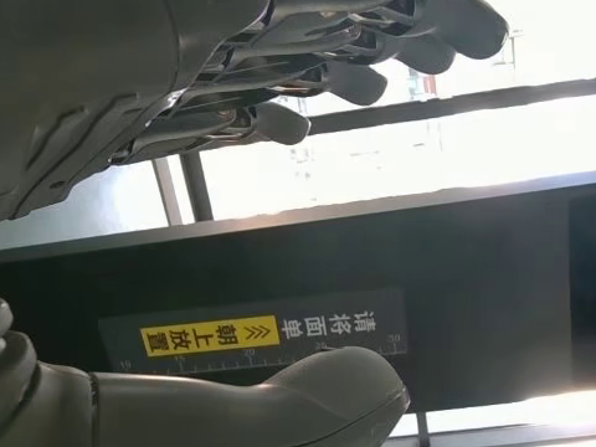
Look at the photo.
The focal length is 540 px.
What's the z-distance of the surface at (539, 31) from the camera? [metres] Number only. 1.87
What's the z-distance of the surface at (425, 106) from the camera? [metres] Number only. 2.04
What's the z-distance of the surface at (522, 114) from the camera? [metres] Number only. 1.97
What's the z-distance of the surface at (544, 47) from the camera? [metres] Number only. 1.88
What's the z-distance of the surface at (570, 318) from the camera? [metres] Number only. 0.31
